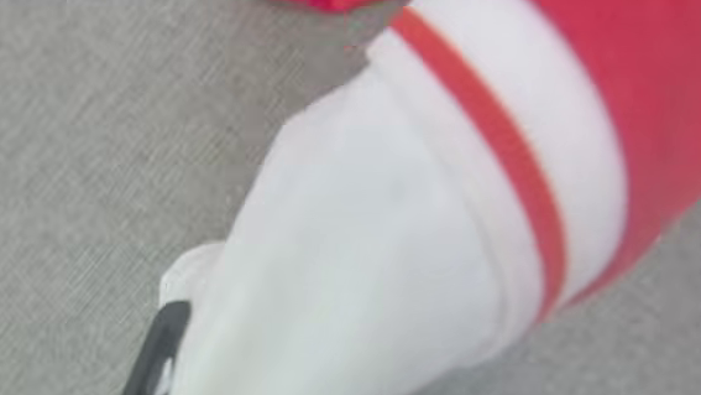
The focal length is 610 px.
The distance between the lens and the point at column 90, row 268 is 0.182 m.
The depth at the point at column 74, row 294 is 0.181 m.
The real-world distance between the point at column 700, row 328 and the point at column 74, row 294 is approximately 0.184 m.
The depth of the point at column 182, row 136 is 0.189 m.
The point at column 237, row 113 appears at a camera distance of 0.189 m.
Seen from the camera, the point at column 136, row 98 lies at a depth of 0.191 m.
The point at column 681, row 248 appears at a camera distance of 0.188 m.
The depth at the point at column 700, row 328 is 0.186 m.
